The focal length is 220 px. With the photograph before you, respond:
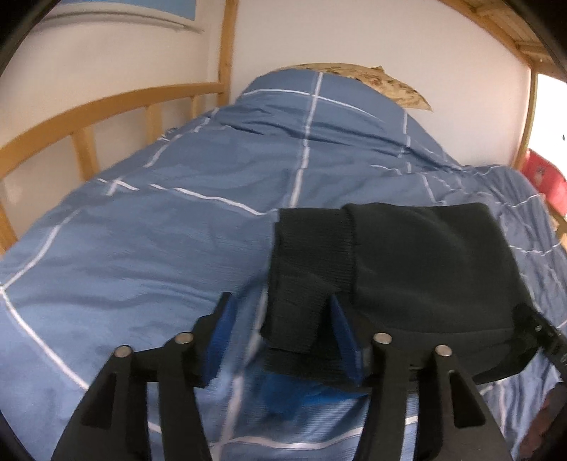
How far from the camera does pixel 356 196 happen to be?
1.168ft

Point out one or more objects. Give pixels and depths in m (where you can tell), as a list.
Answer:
- dark knit pants (419, 262): 0.123 m
- blue checked duvet (149, 255): 0.218 m
- patterned pillow (386, 82): 0.552 m
- bright blue cloth (295, 398): 0.125 m
- ribbed cuff (295, 319): 0.104 m
- wooden bed rail (80, 116)

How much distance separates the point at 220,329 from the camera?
0.279 feet

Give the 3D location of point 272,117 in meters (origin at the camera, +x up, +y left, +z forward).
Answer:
(0.352, 0.024, 0.545)

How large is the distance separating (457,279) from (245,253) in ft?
0.703

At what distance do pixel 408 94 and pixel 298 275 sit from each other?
32.56 inches

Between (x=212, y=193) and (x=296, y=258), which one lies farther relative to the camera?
(x=212, y=193)

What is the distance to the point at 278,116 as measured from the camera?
0.544 meters

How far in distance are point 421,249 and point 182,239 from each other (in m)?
0.247

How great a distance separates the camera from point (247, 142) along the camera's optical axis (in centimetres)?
46.2

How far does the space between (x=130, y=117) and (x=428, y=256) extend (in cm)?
72.3

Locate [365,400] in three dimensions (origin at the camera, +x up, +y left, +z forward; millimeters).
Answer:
(-127, -68, 131)

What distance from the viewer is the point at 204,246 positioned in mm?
246

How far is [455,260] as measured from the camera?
0.124m

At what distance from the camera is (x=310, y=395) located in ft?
0.413

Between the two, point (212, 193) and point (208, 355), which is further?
point (212, 193)

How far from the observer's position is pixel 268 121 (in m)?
0.547

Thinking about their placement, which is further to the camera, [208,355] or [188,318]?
[188,318]
